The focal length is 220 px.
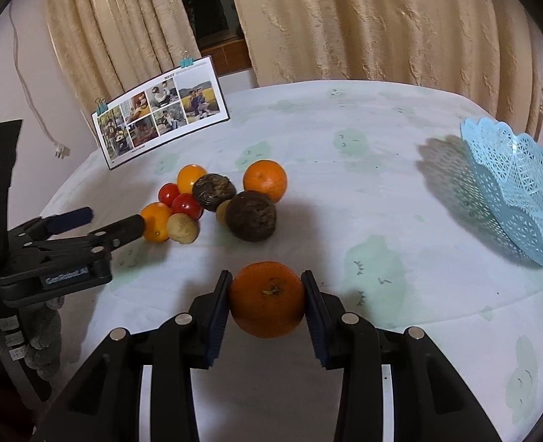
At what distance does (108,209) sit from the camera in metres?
0.273

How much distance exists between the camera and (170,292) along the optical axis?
0.512ft

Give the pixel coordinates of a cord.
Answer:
(61,152)

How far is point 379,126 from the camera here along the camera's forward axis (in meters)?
0.271

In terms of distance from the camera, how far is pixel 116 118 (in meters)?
0.352

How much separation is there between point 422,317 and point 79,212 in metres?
0.308

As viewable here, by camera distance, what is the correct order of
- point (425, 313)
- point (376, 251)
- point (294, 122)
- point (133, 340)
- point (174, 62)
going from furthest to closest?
1. point (174, 62)
2. point (294, 122)
3. point (376, 251)
4. point (425, 313)
5. point (133, 340)

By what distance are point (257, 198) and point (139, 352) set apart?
129 millimetres

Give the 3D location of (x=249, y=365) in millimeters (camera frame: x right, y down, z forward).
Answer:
(-12, 84, 111)

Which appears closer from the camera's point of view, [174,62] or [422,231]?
[422,231]

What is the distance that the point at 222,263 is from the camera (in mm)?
167

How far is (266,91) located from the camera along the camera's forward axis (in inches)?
16.85

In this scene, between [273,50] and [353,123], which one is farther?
[273,50]

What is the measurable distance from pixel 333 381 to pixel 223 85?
0.855 meters

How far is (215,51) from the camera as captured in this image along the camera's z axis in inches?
23.31

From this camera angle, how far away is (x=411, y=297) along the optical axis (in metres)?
0.116

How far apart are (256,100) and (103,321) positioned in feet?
1.521

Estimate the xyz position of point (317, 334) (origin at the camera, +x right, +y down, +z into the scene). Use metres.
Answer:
(0.018, 0.043, 0.078)

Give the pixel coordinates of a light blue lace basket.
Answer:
[515, 186]
